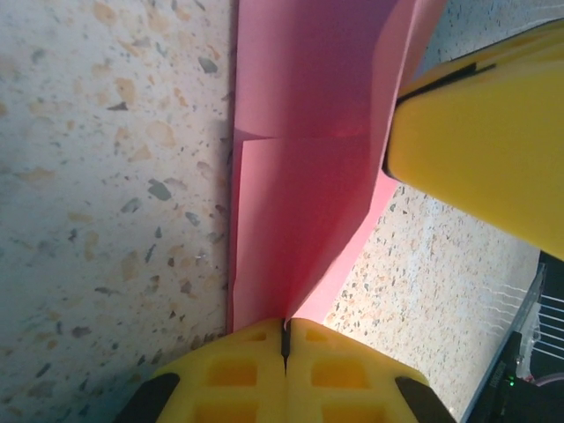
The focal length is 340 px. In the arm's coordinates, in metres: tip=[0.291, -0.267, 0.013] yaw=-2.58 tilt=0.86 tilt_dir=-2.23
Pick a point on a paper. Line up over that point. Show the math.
Paper: at (323, 65)
Where the gripper would land: (274, 330)
Offset right in the image ~ -0.001 m
Offset up in the image ~ 0.067 m
Image right, in the arm's axes = (cos(yaw), sin(yaw)) = (cos(-2.58), sin(-2.58)) = (-0.846, -0.533)
Image up, in the arm's axes = (-sin(yaw), cos(yaw)) = (0.533, -0.846)
Move = offset right * image right + offset up * image up = -0.001 * (-0.846, -0.533) + 0.067 * (0.533, -0.846) = (0.037, -0.056) m
Target = tip + move = (0.291, -0.267) + (0.037, -0.056) = (0.328, -0.323) m
Distance to move = sqrt(0.037**2 + (-0.056)**2) = 0.067 m
Lined up before the move (within 0.02 m)? 0.067 >= 0.02, so no
